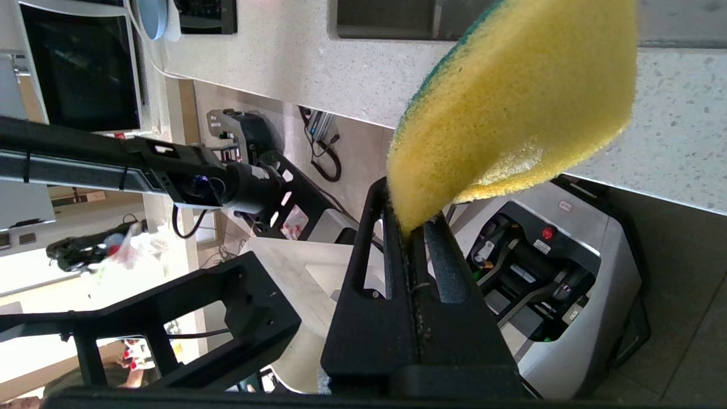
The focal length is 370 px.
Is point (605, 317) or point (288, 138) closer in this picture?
point (605, 317)

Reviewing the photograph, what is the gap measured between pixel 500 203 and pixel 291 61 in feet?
2.34

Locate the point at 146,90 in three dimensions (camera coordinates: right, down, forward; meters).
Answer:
(-0.756, -0.395, 1.263)

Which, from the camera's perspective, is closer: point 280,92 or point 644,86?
point 644,86

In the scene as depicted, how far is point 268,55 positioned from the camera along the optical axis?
62.9cm

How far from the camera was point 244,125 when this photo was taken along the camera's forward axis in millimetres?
2269

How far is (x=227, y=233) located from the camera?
3402mm

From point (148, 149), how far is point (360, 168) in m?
1.35

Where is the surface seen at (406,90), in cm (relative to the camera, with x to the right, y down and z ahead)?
(4.8, -13.0, 41.7)

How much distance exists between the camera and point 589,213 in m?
0.85

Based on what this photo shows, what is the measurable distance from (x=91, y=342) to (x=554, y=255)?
97.0 centimetres

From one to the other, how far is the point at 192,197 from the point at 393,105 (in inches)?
13.31

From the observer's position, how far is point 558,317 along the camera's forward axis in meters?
1.06

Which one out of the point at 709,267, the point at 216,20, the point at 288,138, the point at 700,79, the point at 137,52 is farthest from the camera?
the point at 288,138

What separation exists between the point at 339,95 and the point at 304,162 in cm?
168.2

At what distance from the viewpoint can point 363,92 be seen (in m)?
0.47

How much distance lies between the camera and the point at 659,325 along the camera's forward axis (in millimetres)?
992

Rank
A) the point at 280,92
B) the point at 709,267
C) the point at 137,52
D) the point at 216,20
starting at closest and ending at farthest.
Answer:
the point at 280,92 < the point at 216,20 < the point at 709,267 < the point at 137,52

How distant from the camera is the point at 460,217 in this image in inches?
45.18

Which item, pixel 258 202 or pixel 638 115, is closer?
pixel 638 115

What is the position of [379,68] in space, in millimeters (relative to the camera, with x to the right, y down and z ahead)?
(17, -164, 443)

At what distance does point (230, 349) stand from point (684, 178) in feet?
1.11

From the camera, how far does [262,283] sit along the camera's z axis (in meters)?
0.31
